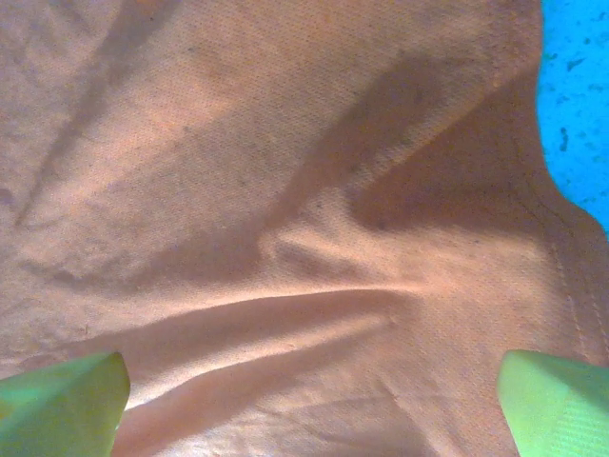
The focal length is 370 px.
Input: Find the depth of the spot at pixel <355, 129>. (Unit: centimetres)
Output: 14.3 centimetres
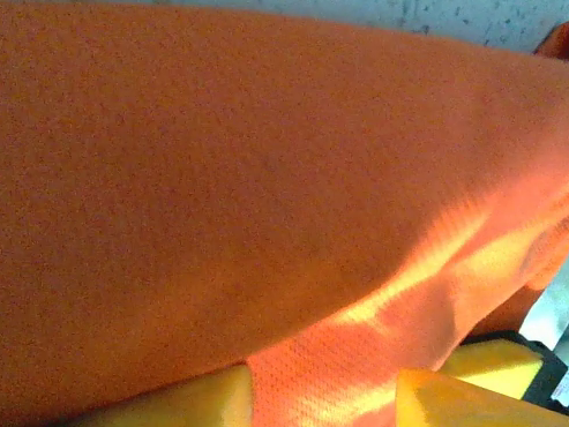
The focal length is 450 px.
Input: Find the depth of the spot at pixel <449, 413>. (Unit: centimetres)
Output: 6.7 centimetres
